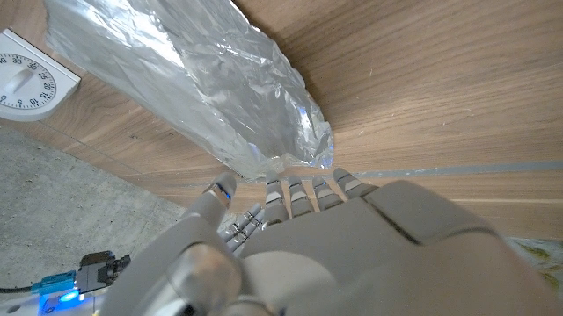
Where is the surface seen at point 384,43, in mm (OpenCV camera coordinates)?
(88, -91, 161)

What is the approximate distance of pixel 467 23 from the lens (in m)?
0.138

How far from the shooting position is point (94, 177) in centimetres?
72.0

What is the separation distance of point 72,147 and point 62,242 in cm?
30.3

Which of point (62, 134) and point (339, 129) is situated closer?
point (339, 129)

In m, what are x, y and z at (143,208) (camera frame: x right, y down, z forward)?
(-0.575, 0.179, 0.844)

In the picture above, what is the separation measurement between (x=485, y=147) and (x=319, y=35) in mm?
223

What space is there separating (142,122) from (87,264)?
244 mm

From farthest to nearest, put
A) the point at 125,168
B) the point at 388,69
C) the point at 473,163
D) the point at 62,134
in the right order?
the point at 125,168 → the point at 62,134 → the point at 473,163 → the point at 388,69

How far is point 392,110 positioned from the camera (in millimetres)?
212

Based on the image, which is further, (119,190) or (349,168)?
(119,190)

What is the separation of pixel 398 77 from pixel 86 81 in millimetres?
425

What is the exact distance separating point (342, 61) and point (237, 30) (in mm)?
98

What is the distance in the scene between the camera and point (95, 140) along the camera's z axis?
50.7 cm

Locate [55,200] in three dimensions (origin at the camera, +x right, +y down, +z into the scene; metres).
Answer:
(-0.720, 0.111, 0.637)

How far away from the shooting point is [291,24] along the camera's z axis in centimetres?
16.6

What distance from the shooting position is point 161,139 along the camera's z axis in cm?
40.8

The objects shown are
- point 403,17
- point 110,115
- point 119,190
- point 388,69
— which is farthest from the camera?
point 119,190

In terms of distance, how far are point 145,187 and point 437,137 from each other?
3.115ft

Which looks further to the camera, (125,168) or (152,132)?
(125,168)

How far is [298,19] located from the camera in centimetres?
16.2

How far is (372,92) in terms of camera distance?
20.0cm

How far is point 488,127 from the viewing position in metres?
0.201
